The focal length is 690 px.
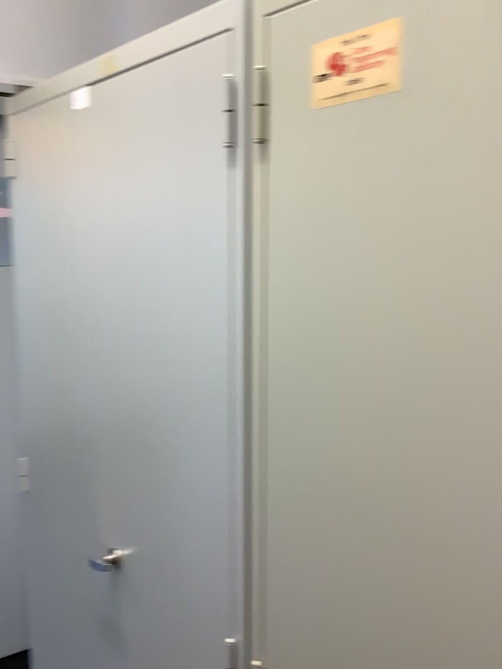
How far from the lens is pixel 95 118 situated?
1.31 meters

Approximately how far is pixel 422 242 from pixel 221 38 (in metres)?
0.44

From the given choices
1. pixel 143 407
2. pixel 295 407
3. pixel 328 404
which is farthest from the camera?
pixel 143 407

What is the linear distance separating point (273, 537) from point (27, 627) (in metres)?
1.76

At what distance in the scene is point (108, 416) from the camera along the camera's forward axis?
1303 mm

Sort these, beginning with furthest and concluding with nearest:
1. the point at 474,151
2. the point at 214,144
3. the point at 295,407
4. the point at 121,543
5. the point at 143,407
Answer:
the point at 121,543 → the point at 143,407 → the point at 214,144 → the point at 295,407 → the point at 474,151

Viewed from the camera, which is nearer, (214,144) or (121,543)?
(214,144)

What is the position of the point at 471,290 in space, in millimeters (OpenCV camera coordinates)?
(203, -40, 646)

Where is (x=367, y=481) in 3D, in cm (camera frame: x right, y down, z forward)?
(13, 16, 76)

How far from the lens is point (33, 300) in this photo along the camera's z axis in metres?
1.62

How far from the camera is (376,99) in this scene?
27.8 inches

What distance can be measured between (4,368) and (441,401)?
1.87m

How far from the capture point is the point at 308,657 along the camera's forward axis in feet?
2.95

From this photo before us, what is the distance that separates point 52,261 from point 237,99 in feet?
2.52

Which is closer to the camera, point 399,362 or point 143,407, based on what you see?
point 399,362

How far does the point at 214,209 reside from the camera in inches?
38.6

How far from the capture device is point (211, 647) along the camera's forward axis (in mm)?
1120

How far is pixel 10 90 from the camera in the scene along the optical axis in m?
1.65

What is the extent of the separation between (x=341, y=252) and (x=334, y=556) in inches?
14.3

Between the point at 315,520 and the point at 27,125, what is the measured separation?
1.21 m

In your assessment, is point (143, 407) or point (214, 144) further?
point (143, 407)

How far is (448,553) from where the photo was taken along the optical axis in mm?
706

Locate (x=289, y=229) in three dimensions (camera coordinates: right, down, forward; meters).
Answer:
(0.05, -0.13, 0.84)
